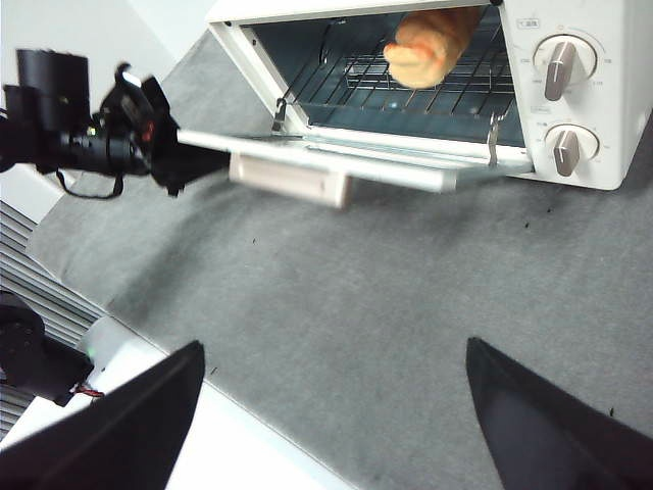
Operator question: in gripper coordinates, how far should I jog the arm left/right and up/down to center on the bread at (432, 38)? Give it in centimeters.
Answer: It's 7.6 cm right and 9.1 cm up.
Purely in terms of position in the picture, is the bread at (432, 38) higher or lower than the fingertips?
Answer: The bread at (432, 38) is higher in the picture.
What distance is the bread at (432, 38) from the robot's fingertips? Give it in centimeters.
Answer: It measures 31.7 cm.
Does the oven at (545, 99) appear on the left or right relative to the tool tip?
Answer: The oven at (545, 99)? right.
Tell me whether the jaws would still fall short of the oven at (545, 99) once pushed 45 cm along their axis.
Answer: no
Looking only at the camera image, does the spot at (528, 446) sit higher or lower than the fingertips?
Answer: In the camera image, the spot at (528, 446) appears lower than the fingertips.
